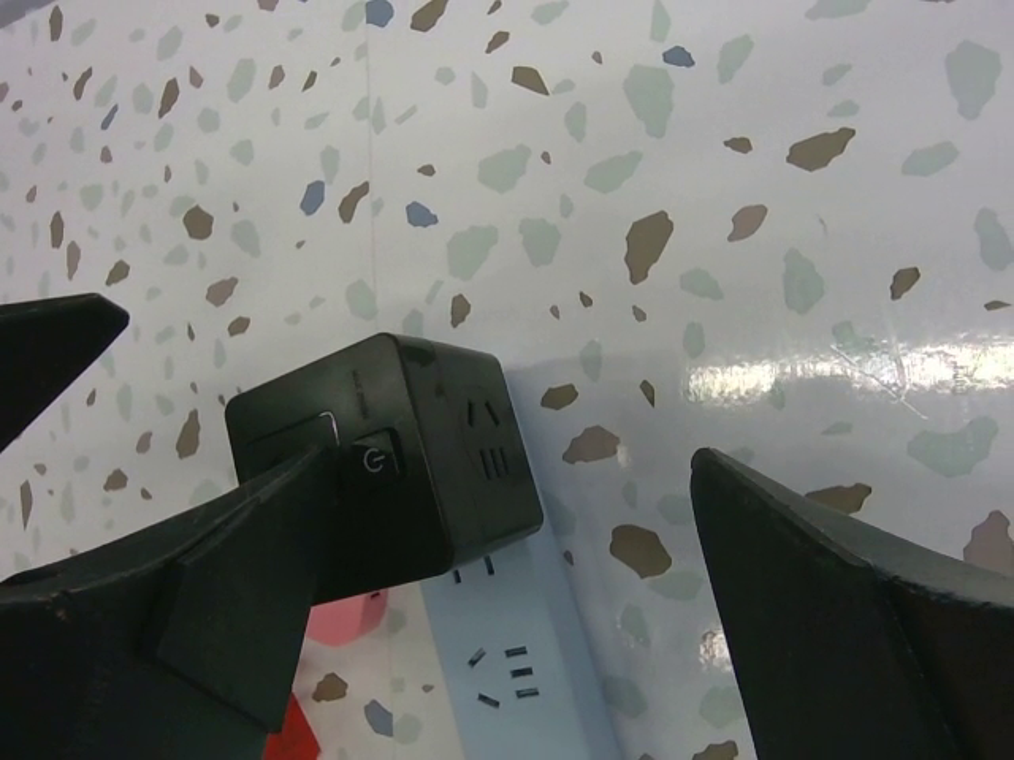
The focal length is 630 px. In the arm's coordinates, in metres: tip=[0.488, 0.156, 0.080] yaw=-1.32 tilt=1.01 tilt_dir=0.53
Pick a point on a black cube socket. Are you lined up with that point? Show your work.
Black cube socket: pixel (414, 412)
Going straight down, the gripper lands at: (599, 456)
Error right in the image ≈ -0.019 m
Error up in the image ≈ 0.013 m
Image right, in the arm's axes = (cos(yaw), sin(yaw)) = (cos(-1.32), sin(-1.32)) = (0.248, -0.969)
Image up, in the arm's axes = (-sin(yaw), cos(yaw)) = (0.969, 0.248)
Move = error right × image right + error up × image up = -0.019 × (0.248, -0.969) + 0.013 × (0.969, 0.248) = (0.008, 0.022) m
New position = tip + move = (0.488, 0.156) + (0.008, 0.022) = (0.496, 0.178) m
Distance to move = √(0.008² + 0.022²) = 0.023 m
Lined up (within 0.02 m)? 0.023 ≥ 0.02, so no
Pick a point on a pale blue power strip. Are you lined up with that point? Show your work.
Pale blue power strip: pixel (509, 632)
Going straight down, the gripper lands at: (599, 456)
Error right in the image ≈ -0.022 m
Error up in the image ≈ -0.054 m
Image right, in the arm's axes = (cos(yaw), sin(yaw)) = (cos(-1.32), sin(-1.32)) = (0.248, -0.969)
Image up, in the arm's axes = (-sin(yaw), cos(yaw)) = (0.969, 0.248)
Move = error right × image right + error up × image up = -0.022 × (0.248, -0.969) + (-0.054) × (0.969, 0.248) = (-0.058, 0.008) m
New position = tip + move = (0.488, 0.156) + (-0.058, 0.008) = (0.430, 0.164) m
Distance to move = √((-0.058)² + 0.008²) = 0.059 m
Lined up (within 0.02 m)? 0.059 ≥ 0.02, so no
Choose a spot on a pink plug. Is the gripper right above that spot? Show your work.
Pink plug: pixel (339, 621)
Going straight down, the gripper lands at: (599, 456)
Error right in the image ≈ -0.099 m
Error up in the image ≈ -0.063 m
Image right, in the arm's axes = (cos(yaw), sin(yaw)) = (cos(-1.32), sin(-1.32)) = (0.248, -0.969)
Image up, in the arm's axes = (-sin(yaw), cos(yaw)) = (0.969, 0.248)
Move = error right × image right + error up × image up = -0.099 × (0.248, -0.969) + (-0.063) × (0.969, 0.248) = (-0.086, 0.080) m
New position = tip + move = (0.488, 0.156) + (-0.086, 0.080) = (0.402, 0.236) m
Distance to move = √((-0.086)² + 0.080²) = 0.117 m
Lined up (within 0.02 m)? 0.117 ≥ 0.02, so no
